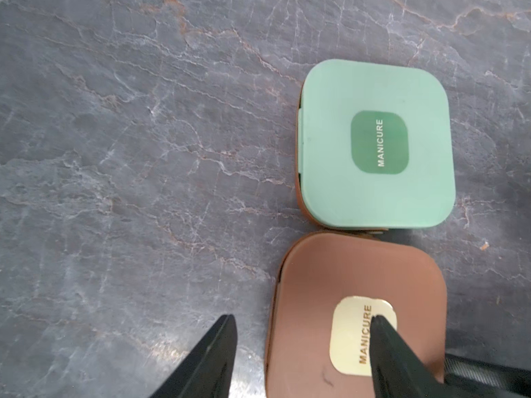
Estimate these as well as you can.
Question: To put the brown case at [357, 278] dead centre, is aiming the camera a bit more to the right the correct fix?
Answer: yes

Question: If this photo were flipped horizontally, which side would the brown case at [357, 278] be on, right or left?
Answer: left

